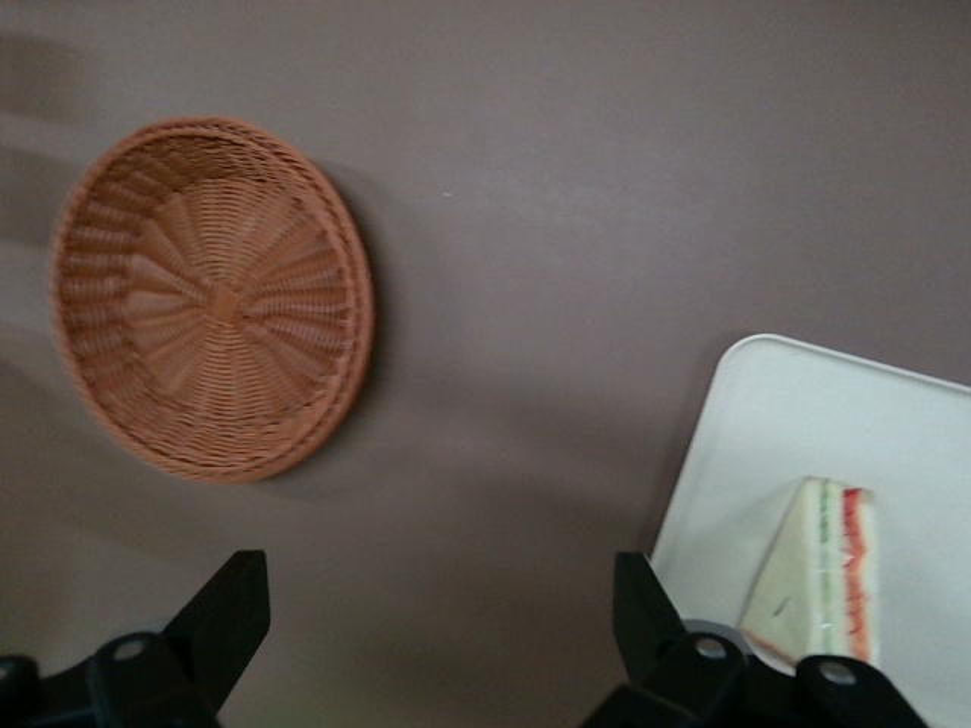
In gripper coordinates, how is the basket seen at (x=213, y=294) offset from the fingertips? Answer in millimetres. Return JSON. Use signs: + is right and up and forward. Answer: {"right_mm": -226, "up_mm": 60, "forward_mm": 363}
Which way and how far, horizontally and vertically, to line the fingers up with the sandwich? Answer in millimetres. Return JSON. Positive means right and up. Answer: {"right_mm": 251, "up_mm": -125}
hmm, the tray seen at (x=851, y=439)... left of my hand or right? Return JSON. Answer: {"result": "right"}
how much further does the gripper need to advance to be level with the tray
Answer in millimetres. Return JSON. Answer: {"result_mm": 276}
